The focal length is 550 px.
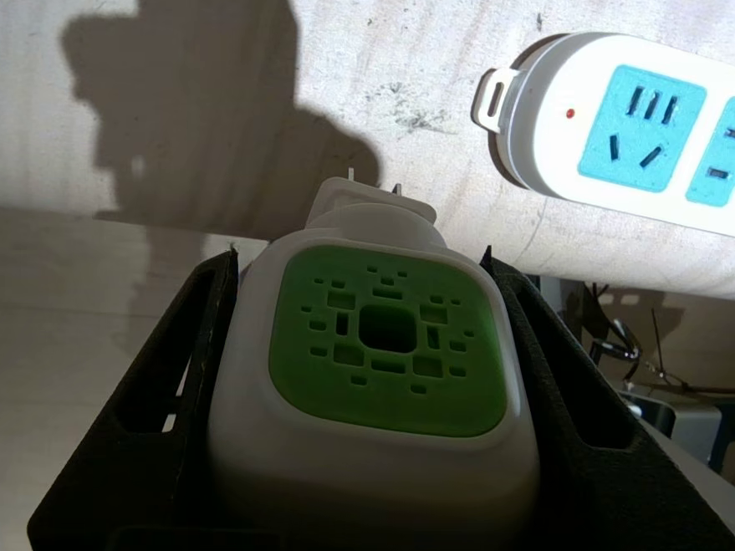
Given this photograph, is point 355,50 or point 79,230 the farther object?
point 79,230

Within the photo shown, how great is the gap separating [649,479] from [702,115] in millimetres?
158

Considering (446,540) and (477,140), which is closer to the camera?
(446,540)

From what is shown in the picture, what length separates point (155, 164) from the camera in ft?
0.630

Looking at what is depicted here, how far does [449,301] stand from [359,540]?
0.129 feet

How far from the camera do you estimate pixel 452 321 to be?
0.089m

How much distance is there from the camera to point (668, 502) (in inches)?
2.83

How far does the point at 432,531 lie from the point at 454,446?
1.2cm

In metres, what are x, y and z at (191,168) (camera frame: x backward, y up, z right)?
(-0.197, 0.039, -0.065)

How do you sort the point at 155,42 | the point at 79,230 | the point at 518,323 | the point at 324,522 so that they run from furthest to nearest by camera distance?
1. the point at 79,230
2. the point at 155,42
3. the point at 518,323
4. the point at 324,522

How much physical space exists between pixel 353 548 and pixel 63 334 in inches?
46.67

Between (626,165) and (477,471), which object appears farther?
(626,165)

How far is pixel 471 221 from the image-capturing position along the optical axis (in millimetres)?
225

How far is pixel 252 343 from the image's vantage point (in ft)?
0.266

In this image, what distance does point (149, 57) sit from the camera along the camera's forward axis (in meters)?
0.174

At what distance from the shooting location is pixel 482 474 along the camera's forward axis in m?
0.074

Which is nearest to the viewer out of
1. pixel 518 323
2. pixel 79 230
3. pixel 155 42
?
pixel 518 323

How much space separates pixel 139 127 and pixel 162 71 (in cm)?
2.1

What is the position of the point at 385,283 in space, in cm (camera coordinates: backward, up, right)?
(-9.3, -0.1, 0.3)

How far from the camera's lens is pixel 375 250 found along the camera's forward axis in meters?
0.096

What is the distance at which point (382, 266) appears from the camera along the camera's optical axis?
0.094 meters

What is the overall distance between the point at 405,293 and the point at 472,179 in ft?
0.445

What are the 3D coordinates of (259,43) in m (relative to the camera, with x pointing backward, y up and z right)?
(-0.182, 0.078, -0.036)
